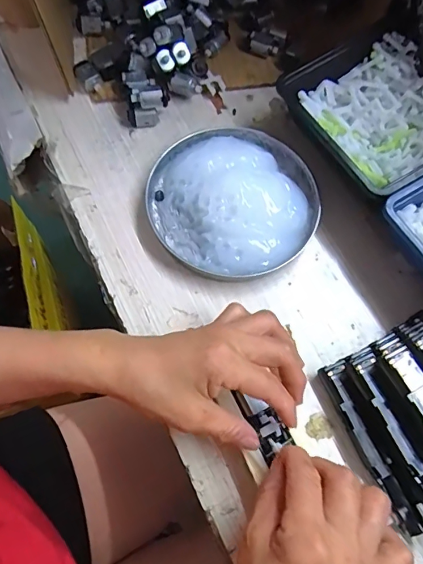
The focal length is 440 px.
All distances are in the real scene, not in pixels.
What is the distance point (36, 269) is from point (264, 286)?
1.506 ft

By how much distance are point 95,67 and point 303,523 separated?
414 millimetres

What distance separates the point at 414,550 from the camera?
0.302 metres

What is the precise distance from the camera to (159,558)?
435 millimetres

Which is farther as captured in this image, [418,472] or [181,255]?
[181,255]

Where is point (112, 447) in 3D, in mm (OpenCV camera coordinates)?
(-106, 177, 469)

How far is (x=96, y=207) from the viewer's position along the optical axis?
0.382 metres

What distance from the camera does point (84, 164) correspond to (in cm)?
40.2

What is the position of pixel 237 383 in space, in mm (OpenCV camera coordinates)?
(15, 59, 256)

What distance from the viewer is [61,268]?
1.165 m

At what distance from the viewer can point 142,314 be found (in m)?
0.354

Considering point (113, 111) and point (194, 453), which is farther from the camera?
point (113, 111)

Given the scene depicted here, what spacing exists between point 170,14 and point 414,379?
0.389m

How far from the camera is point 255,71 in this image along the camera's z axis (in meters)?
0.450

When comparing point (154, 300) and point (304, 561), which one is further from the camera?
point (154, 300)

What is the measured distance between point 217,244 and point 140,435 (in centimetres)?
24.2

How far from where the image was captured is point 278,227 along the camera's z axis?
36.3cm

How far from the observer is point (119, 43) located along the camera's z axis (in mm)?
429

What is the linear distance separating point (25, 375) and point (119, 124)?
10.04 inches

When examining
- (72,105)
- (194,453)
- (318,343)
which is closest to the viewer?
(194,453)

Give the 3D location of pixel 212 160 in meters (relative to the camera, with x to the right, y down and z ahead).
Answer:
(0.001, -0.105, 0.379)

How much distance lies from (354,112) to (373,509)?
322mm

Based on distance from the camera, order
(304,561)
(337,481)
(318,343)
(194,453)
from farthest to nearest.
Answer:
(318,343) → (194,453) → (337,481) → (304,561)
